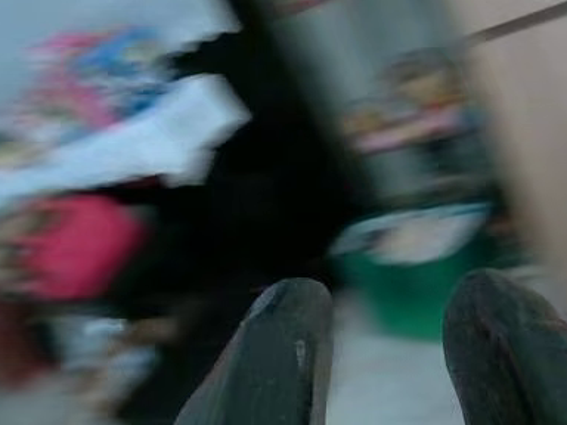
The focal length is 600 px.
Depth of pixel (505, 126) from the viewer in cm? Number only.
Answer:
98.4
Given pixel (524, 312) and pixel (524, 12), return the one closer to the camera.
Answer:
pixel (524, 312)
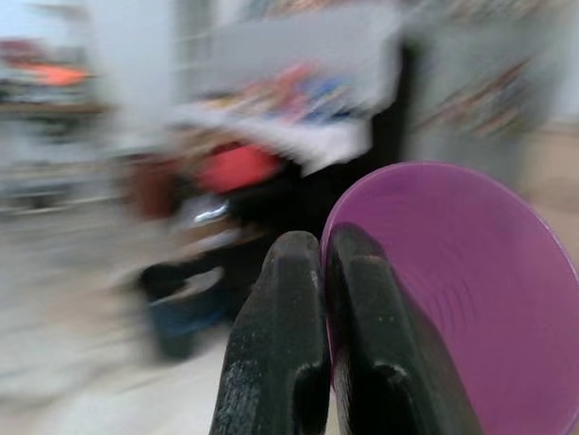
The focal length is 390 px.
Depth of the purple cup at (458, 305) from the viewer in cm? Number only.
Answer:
11.9
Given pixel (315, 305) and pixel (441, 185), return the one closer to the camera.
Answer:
pixel (315, 305)
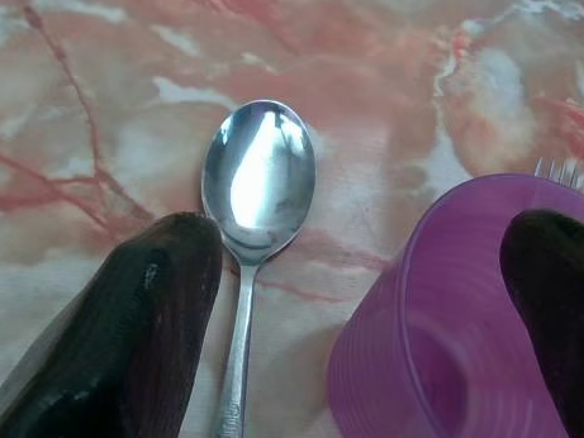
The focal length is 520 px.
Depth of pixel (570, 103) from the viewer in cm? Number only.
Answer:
26.7
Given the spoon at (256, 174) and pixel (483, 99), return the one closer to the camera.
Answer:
spoon at (256, 174)
